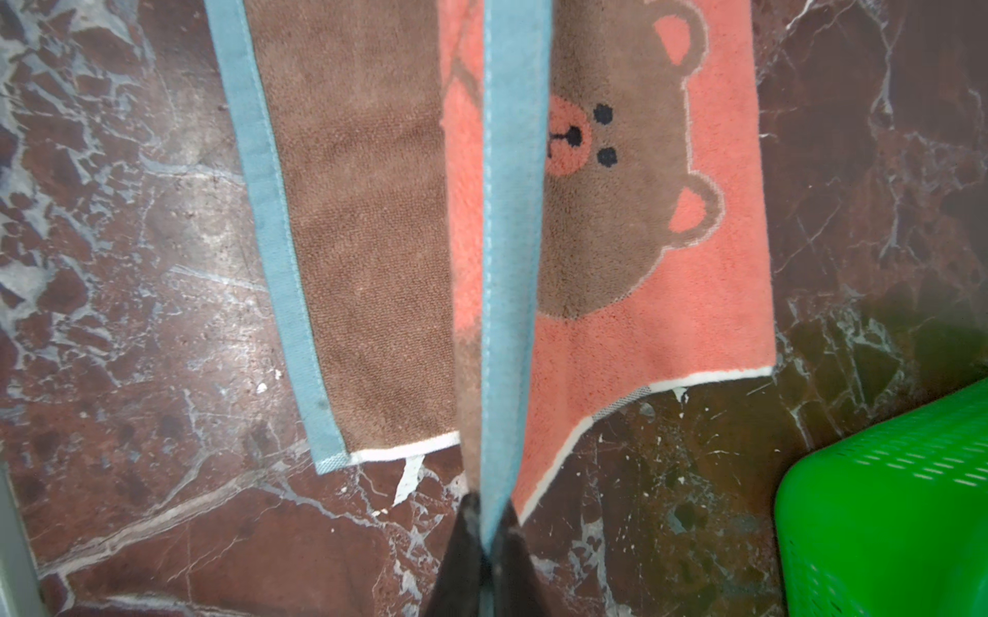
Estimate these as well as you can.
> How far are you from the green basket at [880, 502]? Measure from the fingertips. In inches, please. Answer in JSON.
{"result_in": 9.0}
